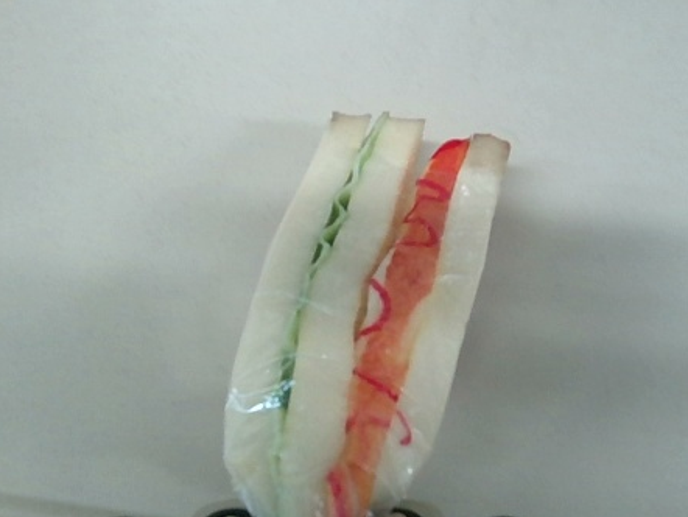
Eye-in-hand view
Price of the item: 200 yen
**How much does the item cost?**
200 yen

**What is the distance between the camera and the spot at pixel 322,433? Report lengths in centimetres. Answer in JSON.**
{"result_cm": 12.2}

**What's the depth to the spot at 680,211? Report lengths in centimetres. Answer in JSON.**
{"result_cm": 20.4}

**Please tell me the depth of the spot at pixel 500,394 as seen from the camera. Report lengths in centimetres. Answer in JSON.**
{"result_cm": 22.8}

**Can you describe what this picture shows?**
A sandwich with green and orange-red fillings, in clear plastic, is seen against a plain pale surface.

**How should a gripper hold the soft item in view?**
Grip it gently so it doesn't get squashed.

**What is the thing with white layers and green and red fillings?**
A sandwich in clear wrap

